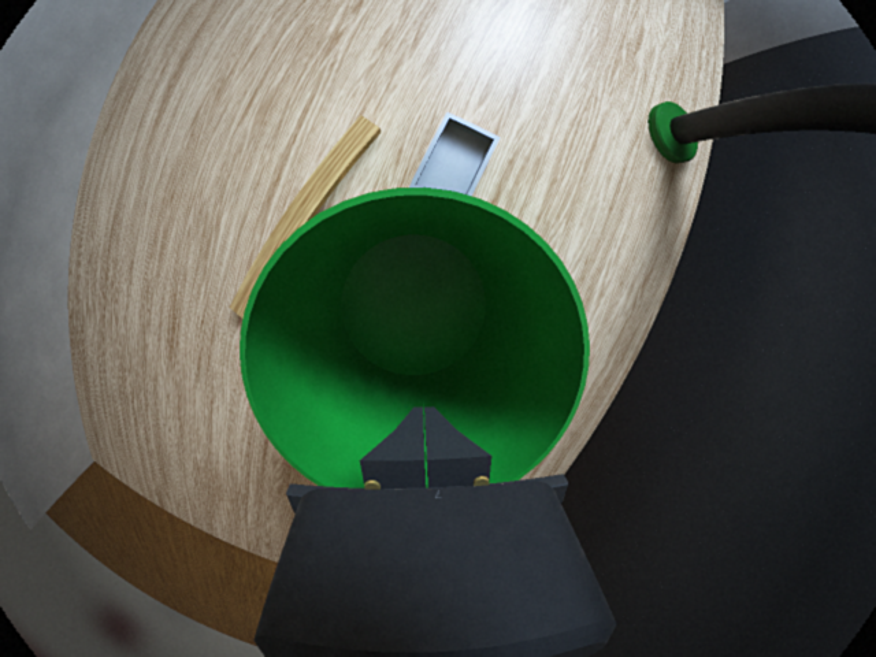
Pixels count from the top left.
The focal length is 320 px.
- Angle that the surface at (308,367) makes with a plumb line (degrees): 6 deg
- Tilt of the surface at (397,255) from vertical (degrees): 90 deg
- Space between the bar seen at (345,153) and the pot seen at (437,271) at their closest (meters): 0.061 m
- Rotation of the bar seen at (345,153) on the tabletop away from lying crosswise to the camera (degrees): 51 deg
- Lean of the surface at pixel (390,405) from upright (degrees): 10 deg
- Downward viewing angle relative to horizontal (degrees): 72 deg
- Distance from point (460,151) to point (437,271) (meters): 0.135 m
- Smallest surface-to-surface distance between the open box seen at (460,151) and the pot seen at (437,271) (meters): 0.026 m
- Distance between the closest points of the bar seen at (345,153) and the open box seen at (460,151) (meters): 0.055 m
